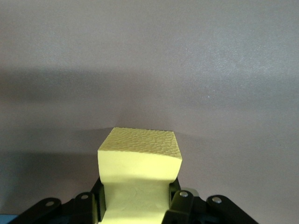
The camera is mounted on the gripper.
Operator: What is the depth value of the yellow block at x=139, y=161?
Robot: 5.1 inches from the camera.
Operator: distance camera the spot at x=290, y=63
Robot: Approximately 6.8 inches.
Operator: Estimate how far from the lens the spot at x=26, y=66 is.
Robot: I'd estimate 6.7 inches.
